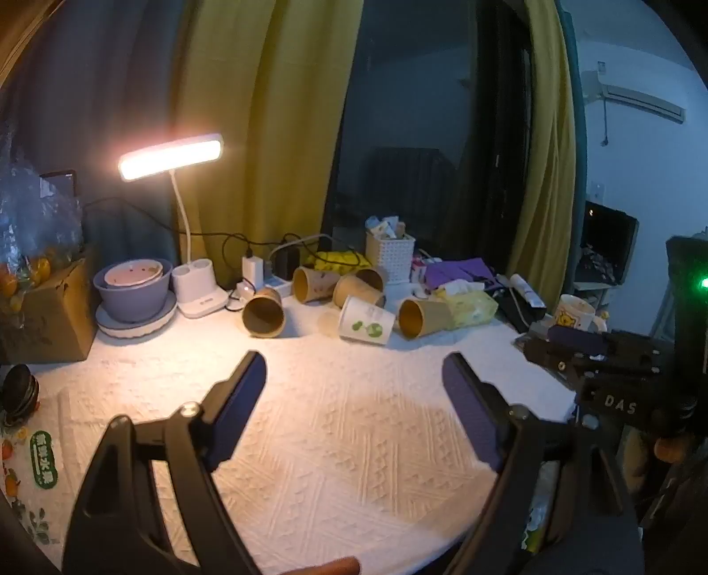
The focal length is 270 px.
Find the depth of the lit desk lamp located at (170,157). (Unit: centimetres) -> 27.1 centimeters
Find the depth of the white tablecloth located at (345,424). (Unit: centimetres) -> 28.5 centimeters
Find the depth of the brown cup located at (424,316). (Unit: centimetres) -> 42.6 centimeters
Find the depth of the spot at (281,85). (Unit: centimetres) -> 39.9 centimeters
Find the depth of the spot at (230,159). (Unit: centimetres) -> 44.1 centimeters
